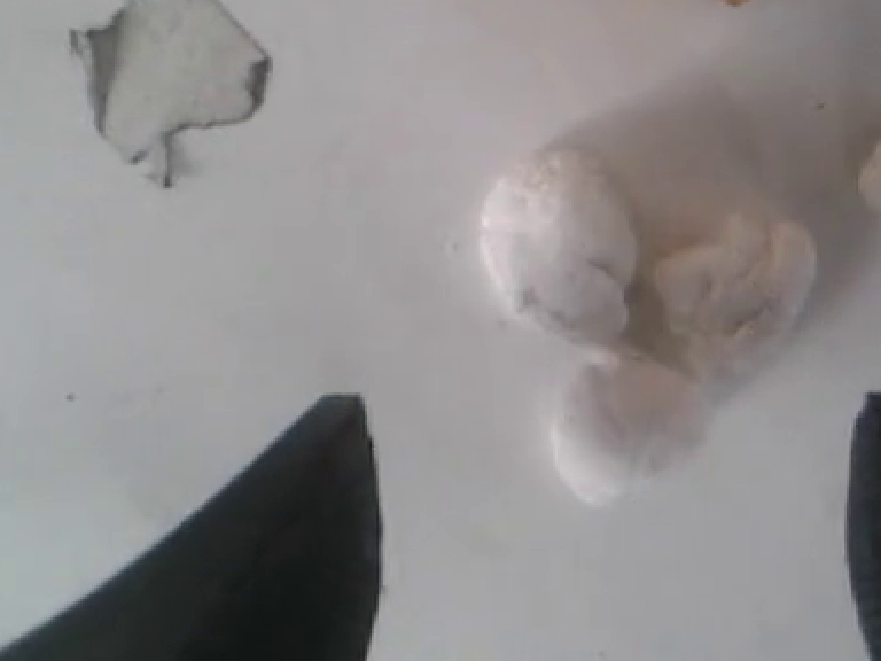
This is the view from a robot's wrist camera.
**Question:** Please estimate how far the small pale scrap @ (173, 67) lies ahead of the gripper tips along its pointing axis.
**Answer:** 0.031 m

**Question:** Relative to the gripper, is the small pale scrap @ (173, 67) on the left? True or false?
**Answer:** True

